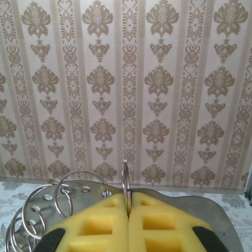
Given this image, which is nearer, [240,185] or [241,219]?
[241,219]

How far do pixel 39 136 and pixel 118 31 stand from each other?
35.5cm

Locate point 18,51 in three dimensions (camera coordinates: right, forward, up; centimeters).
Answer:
(-26.2, 49.2, 18.2)

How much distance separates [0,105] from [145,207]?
1.964ft

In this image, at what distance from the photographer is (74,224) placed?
6.7 cm

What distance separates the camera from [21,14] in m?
0.459

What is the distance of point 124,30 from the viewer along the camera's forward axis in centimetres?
45.5

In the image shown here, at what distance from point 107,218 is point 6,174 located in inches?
27.43

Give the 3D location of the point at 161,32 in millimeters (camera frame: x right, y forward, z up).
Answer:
(77, 450, 207)

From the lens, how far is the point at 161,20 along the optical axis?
44.0 centimetres

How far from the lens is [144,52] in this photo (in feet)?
1.541

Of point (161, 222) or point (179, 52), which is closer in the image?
point (161, 222)

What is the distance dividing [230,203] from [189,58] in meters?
0.377

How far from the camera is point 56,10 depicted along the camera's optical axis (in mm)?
450

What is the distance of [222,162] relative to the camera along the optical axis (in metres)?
0.565

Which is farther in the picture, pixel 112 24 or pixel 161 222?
pixel 112 24

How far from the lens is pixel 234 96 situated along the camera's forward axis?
49.1 cm
